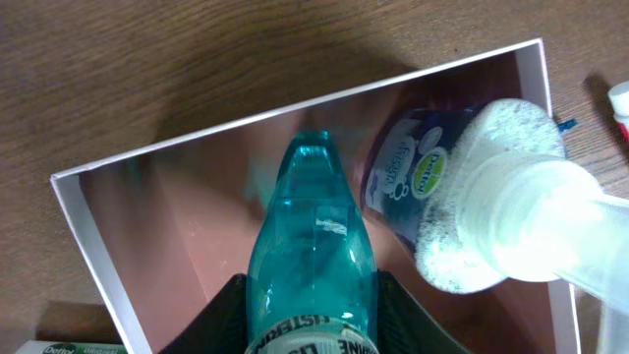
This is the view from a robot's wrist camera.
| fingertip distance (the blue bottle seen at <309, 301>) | 2.1 cm. |
